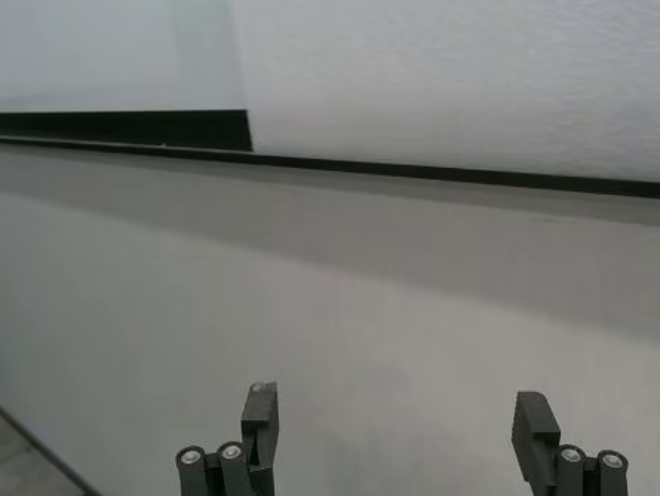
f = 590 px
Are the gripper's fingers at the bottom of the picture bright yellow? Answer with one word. Black
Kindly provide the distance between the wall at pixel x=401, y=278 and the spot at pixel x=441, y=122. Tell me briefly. roughly 0.16 m
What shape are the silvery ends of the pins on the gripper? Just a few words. Round, like small discs
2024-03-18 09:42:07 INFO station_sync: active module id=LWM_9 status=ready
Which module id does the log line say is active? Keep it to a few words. LWM_9
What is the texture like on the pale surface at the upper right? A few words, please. Faintly rippled or bumpy
